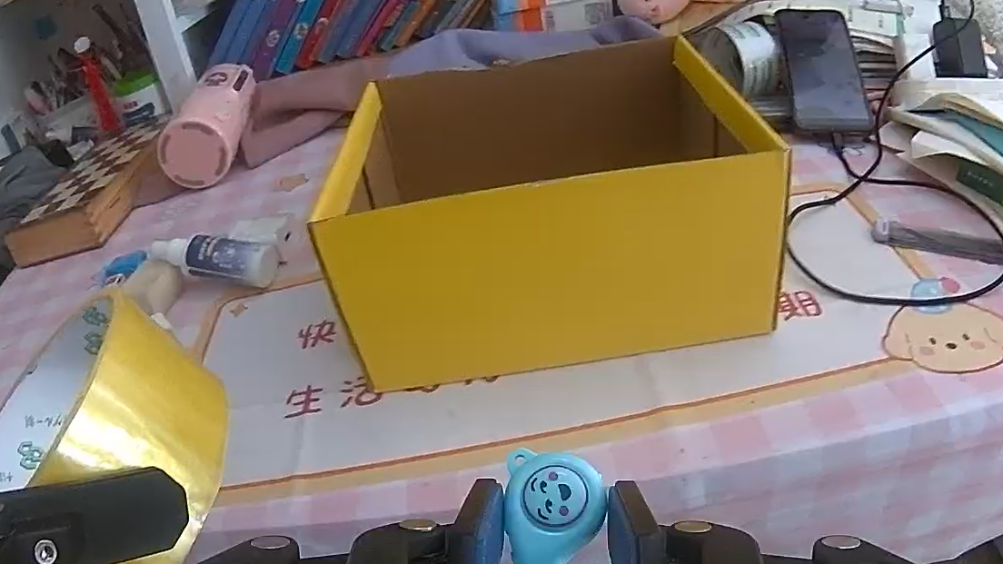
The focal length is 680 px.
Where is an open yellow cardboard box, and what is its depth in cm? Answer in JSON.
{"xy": [553, 212], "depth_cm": 32.4}
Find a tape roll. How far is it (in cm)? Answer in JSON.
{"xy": [113, 420], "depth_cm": 12.4}
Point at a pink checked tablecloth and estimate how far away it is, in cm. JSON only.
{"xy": [755, 420], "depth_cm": 34.6}
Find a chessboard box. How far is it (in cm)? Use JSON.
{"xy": [88, 193], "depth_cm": 60.9}
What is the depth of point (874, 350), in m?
0.372
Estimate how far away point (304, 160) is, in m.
0.679
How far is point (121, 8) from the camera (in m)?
0.844
